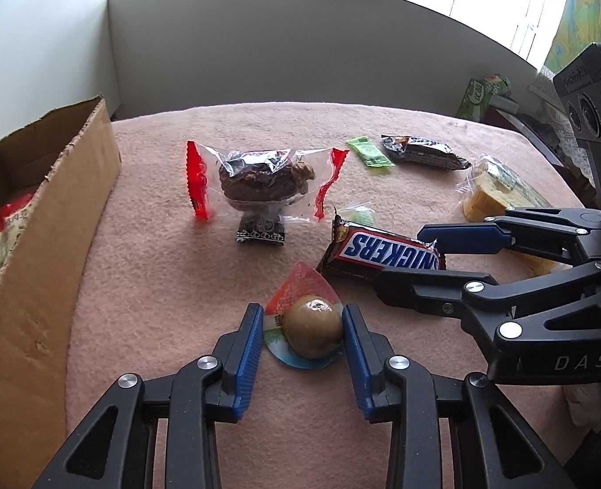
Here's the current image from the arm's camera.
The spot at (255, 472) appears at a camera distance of 0.08 metres.
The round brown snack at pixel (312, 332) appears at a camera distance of 0.11 metres.
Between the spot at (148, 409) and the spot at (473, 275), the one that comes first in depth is the spot at (148, 409).
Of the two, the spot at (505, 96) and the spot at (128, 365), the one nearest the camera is the spot at (128, 365).
